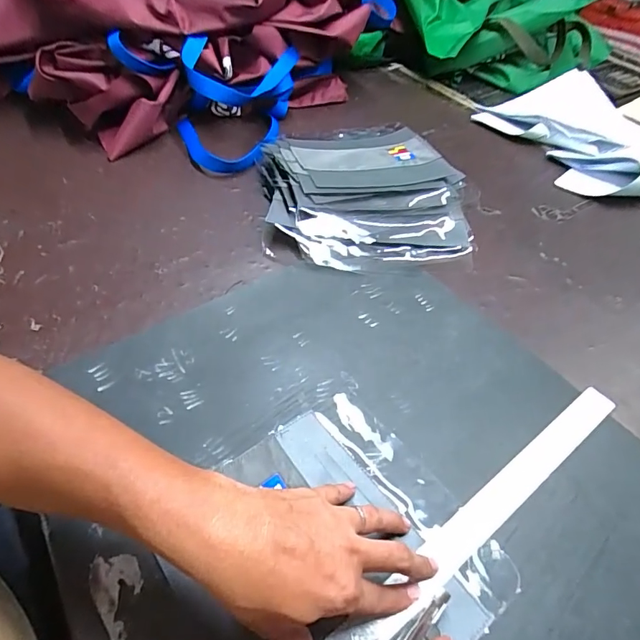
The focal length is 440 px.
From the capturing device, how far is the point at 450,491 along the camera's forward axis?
1.281 feet

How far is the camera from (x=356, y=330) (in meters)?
0.511

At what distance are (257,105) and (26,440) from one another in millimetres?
721

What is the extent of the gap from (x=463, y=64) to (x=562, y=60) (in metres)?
0.263

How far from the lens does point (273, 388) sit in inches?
17.75

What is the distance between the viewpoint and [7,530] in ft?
1.297

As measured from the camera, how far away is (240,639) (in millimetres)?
311

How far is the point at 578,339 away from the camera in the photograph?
520 mm

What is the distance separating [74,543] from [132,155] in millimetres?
635

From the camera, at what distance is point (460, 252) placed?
1.976 feet

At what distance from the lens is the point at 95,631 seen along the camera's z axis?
12.39 inches

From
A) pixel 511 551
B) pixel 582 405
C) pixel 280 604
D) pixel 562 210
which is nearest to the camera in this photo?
pixel 280 604

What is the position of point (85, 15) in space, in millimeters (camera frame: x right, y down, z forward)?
(-378, -492, 715)

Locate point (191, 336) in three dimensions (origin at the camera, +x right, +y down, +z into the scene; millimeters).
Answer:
(-143, 18, 493)

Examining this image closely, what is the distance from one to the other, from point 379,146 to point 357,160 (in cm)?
8.1

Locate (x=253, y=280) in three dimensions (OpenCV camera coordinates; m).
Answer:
(-0.084, -0.049, 0.557)

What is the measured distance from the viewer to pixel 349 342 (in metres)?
0.498

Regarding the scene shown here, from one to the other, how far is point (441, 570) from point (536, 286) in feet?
1.244

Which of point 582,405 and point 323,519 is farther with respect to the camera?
point 582,405

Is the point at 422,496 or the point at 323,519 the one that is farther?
the point at 422,496

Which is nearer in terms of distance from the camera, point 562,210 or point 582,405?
point 582,405

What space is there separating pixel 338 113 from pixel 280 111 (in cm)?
11.8

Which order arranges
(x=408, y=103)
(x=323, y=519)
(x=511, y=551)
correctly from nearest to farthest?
1. (x=323, y=519)
2. (x=511, y=551)
3. (x=408, y=103)
